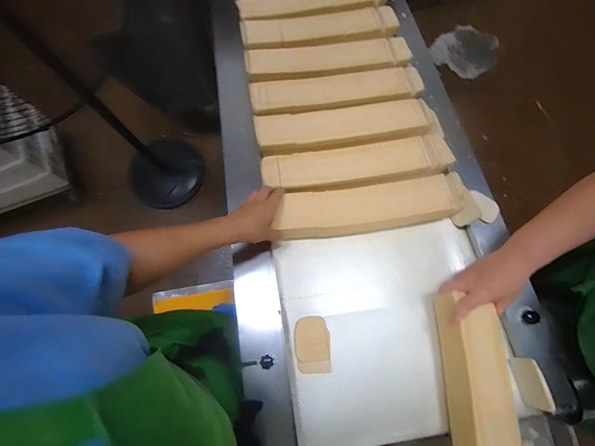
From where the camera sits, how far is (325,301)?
1.893ft

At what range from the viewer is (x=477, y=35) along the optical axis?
1840 mm

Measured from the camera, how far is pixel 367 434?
502mm

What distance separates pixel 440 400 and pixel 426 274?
0.210 meters

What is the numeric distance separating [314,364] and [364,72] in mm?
644

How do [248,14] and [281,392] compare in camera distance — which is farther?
[248,14]

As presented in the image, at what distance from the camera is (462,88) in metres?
1.891

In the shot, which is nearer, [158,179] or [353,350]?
[353,350]

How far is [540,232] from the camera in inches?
17.98

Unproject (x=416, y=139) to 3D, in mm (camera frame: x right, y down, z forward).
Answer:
(253, -177, 635)

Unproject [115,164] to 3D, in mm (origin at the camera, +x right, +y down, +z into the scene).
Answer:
(-952, -309, 1570)

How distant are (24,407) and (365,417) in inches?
19.55

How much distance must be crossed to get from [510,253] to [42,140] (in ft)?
5.643

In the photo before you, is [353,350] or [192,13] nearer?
[353,350]

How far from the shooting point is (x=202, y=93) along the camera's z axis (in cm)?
152.9

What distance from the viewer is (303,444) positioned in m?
0.480

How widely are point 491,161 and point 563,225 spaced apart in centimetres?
150.7

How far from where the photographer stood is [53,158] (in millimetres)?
1386

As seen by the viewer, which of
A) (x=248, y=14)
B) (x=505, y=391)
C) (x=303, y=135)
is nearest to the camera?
(x=505, y=391)

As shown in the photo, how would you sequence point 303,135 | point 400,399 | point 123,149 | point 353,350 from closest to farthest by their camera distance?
point 400,399 < point 353,350 < point 303,135 < point 123,149

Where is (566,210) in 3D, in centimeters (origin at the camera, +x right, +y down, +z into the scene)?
(39.8, -1.8, 44.3)

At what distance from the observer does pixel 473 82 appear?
1.879 metres

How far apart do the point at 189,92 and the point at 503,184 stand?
176.7 centimetres
